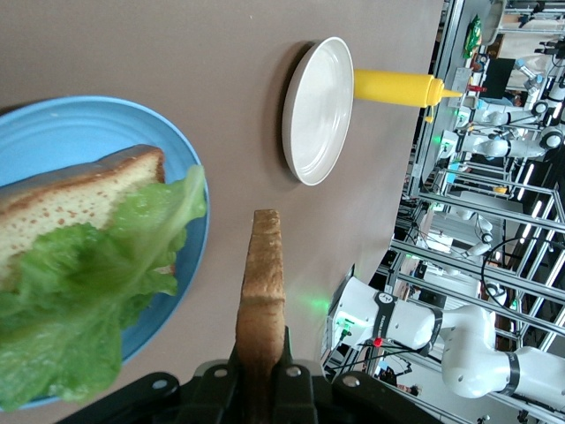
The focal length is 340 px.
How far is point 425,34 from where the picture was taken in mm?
1061

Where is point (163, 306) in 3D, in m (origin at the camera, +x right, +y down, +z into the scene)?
(-0.105, 0.079, 0.295)

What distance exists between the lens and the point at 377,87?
1.828ft

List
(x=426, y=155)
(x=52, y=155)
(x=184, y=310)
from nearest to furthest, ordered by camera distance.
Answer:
(x=52, y=155), (x=184, y=310), (x=426, y=155)

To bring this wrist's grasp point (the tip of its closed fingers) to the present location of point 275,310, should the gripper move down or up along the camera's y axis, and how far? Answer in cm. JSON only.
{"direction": "up", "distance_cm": 2.8}

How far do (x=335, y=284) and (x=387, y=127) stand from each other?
0.46 meters

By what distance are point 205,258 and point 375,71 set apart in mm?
414

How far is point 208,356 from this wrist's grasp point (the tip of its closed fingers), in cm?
30.5

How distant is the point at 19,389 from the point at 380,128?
33.67 inches

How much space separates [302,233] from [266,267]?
460mm

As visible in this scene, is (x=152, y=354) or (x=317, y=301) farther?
(x=317, y=301)

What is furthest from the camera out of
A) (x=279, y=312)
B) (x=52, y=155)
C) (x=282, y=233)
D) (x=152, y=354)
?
(x=282, y=233)

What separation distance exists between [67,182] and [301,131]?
32.8cm

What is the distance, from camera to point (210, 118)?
0.32 metres

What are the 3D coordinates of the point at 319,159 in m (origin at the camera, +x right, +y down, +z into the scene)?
(0.053, -0.089, 0.543)

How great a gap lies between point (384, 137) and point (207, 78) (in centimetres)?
74.0

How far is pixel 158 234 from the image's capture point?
0.22 m

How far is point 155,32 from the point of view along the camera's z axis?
24.2 centimetres

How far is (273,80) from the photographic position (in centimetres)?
39.0

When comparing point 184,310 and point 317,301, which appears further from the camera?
point 317,301

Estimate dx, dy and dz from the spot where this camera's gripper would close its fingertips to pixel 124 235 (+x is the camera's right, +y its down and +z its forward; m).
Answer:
(-0.092, -0.050, 0.054)

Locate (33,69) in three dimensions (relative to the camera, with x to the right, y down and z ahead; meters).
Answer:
(-0.136, -0.079, 0.184)

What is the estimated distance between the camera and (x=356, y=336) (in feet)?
3.14

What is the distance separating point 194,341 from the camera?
1.295 ft

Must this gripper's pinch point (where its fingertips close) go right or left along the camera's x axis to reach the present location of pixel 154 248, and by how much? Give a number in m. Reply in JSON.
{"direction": "left", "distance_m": 0.075}

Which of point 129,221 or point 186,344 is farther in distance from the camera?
point 186,344

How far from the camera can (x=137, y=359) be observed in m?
0.32
